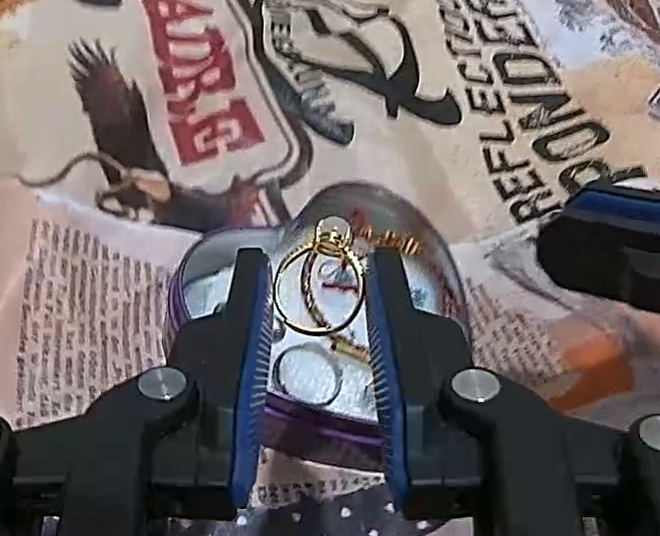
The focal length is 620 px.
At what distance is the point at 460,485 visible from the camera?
7.4cm

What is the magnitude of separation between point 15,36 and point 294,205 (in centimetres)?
14.1

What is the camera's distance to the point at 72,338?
187 mm

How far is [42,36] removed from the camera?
22.7 centimetres

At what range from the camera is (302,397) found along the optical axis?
184 mm

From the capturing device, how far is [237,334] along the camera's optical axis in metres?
0.096

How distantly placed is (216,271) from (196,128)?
8.2cm

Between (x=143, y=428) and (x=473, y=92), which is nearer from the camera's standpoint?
(x=143, y=428)

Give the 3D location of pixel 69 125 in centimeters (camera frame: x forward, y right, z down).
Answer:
(21.5, -10.0, -5.1)

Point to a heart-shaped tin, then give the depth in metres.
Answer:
(212, 261), 0.198 metres

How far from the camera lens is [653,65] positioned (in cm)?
33.4

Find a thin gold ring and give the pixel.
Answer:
[319, 292]

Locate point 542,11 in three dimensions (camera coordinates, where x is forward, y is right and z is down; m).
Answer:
(0.375, 0.148, -0.169)

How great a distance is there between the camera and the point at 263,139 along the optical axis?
25.8 centimetres

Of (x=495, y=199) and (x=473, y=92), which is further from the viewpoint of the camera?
(x=473, y=92)

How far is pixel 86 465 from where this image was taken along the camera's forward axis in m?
0.069

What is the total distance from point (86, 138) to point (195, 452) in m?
0.174

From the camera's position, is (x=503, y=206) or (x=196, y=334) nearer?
(x=196, y=334)

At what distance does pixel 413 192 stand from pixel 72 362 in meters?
0.162
